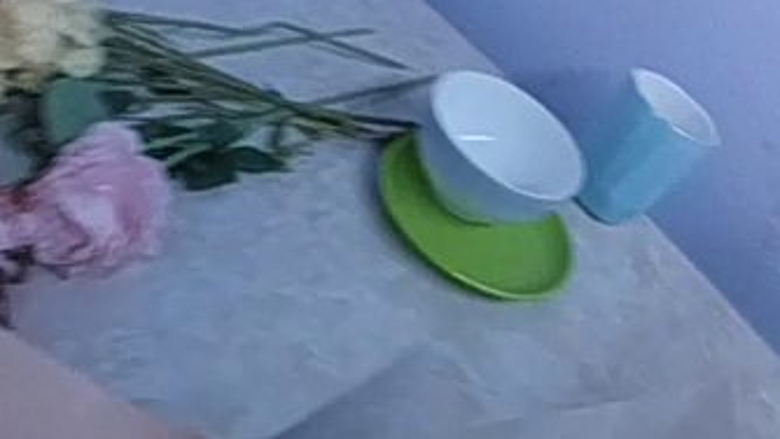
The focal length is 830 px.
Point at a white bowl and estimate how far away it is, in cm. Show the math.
Location: (503, 162)
Opposite edges: (432, 94), (551, 213)
Size in pixels = sqrt((551 - 432)^2 + (213 - 94)^2) = 168 px
True size ≈ 11.0 cm
Depth = focal length * true size / size in pixels = 830 * 11.0 / 168 = 54.3 cm
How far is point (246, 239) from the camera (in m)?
0.470
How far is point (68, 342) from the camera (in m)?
0.379
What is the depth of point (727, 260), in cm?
73.8
